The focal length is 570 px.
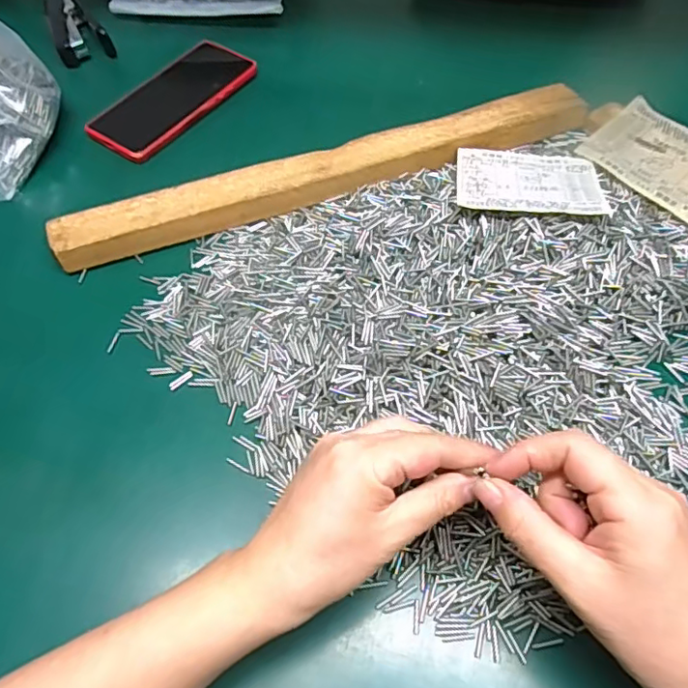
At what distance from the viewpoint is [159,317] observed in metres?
0.423

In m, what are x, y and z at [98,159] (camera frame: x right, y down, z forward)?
(-0.229, -0.171, 0.534)

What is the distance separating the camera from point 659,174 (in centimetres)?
45.7

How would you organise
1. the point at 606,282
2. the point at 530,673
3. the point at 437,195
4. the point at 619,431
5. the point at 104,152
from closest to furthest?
1. the point at 530,673
2. the point at 619,431
3. the point at 606,282
4. the point at 437,195
5. the point at 104,152

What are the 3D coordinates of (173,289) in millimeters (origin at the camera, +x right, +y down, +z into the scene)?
(-129, -41, 433)

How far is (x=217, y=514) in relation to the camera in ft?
1.142

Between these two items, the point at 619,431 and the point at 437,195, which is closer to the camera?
the point at 619,431

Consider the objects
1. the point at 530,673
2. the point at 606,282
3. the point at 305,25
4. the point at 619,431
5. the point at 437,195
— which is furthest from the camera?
the point at 305,25

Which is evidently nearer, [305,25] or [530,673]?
[530,673]

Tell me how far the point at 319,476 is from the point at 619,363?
0.788 feet

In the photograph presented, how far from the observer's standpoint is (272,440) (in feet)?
1.197

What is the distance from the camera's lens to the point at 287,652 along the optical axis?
30.7 cm

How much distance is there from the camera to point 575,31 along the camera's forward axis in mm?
648

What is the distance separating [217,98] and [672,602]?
53.3cm

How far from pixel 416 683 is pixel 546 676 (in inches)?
2.63

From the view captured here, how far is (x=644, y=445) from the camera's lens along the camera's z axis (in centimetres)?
35.1

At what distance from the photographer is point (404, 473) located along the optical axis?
0.260 m

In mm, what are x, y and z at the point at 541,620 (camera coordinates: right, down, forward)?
(105, 147, 306)

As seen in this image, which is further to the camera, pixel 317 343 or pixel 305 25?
pixel 305 25

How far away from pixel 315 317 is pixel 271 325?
0.106ft

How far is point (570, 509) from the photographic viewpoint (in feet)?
0.850

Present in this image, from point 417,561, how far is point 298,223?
0.880 ft

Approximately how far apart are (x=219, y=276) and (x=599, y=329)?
0.276 metres
